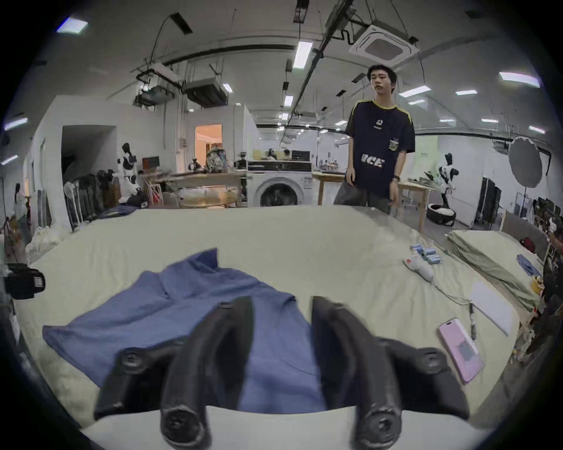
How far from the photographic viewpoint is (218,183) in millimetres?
1537

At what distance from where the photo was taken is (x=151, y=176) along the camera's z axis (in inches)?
136.66

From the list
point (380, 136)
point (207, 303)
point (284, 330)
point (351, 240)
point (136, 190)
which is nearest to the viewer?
point (284, 330)

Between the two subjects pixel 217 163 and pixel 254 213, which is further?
pixel 217 163

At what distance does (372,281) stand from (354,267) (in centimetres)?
7.2

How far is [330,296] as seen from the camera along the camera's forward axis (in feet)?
1.126

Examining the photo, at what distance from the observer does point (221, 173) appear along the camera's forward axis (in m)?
1.490

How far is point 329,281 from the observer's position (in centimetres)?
39.2

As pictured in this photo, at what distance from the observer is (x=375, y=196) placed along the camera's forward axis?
1.060 meters

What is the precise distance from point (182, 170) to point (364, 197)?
6328mm

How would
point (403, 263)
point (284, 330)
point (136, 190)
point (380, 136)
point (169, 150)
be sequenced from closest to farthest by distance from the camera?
point (284, 330)
point (403, 263)
point (380, 136)
point (136, 190)
point (169, 150)

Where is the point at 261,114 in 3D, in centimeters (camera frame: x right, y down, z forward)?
(-97.1, -526.0, 679.5)

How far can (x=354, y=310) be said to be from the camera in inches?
11.77

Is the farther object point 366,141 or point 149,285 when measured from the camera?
point 366,141

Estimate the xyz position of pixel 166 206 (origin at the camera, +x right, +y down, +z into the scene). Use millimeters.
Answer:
(-2602, -412, 3196)

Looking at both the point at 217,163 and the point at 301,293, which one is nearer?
the point at 301,293

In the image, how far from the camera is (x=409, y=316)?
256 mm

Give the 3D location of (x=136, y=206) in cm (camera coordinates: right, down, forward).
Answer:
(-311.5, -40.2, 267.4)

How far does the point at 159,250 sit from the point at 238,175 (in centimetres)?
118.5

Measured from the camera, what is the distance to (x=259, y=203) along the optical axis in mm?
1510

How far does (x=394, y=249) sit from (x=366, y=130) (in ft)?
2.778

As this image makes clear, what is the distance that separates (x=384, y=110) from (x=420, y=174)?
14.150 ft

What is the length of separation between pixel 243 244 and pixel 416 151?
5.691m
